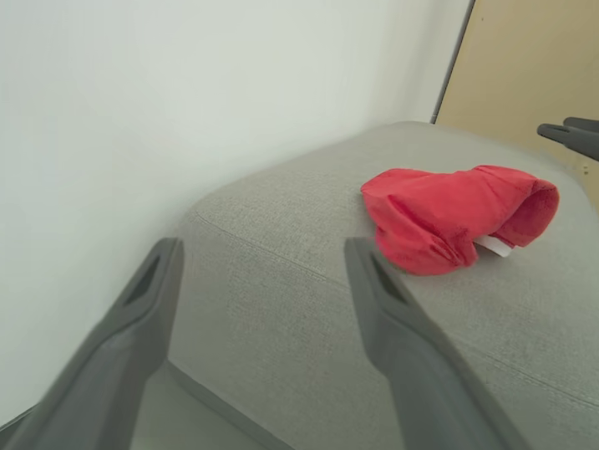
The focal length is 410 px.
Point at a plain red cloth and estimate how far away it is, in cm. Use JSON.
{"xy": [434, 210], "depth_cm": 39.4}
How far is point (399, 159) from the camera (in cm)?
72.0
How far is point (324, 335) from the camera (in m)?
0.410
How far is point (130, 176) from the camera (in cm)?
52.3
